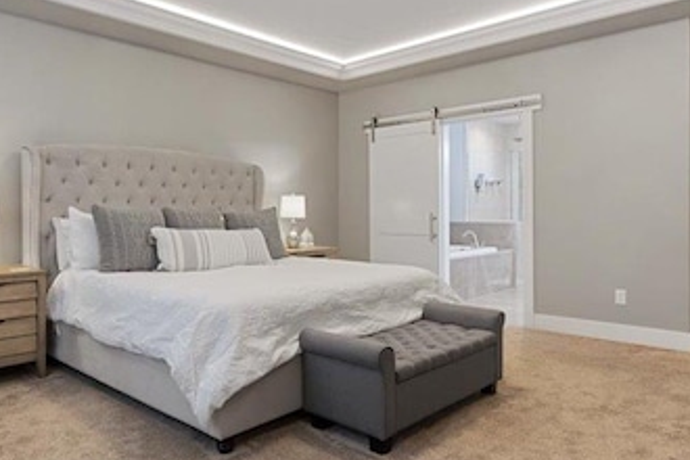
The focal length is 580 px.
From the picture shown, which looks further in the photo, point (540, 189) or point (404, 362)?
point (540, 189)

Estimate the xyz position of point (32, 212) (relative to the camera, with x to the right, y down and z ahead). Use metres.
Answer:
(-2.09, -0.12, 3.70)

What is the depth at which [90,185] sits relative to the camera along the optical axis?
4.00m

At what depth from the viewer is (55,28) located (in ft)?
13.1

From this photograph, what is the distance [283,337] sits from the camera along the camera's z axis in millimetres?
2649

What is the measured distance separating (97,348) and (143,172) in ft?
5.29

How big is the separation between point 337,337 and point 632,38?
350 centimetres

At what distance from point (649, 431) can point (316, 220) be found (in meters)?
4.00

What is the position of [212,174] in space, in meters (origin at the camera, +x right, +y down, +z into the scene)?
(-1.15, -0.47, 4.86)

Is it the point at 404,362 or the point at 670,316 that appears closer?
the point at 404,362

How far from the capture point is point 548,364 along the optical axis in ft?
13.0

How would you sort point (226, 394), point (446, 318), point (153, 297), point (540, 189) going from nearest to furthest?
point (226, 394)
point (153, 297)
point (446, 318)
point (540, 189)

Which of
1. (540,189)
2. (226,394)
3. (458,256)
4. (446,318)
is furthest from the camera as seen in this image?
(458,256)

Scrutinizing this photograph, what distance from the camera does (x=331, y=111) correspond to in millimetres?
6459

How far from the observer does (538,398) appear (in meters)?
3.28

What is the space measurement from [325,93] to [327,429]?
4.40 meters

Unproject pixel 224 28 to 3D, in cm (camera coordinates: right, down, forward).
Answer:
(-100, -165, 463)

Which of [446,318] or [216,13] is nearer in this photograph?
[446,318]

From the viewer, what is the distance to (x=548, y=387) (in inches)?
137

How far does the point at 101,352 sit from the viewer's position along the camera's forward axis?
3.15m

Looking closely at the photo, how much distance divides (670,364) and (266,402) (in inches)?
112

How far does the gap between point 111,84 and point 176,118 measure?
629mm

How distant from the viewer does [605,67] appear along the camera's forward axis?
470 cm
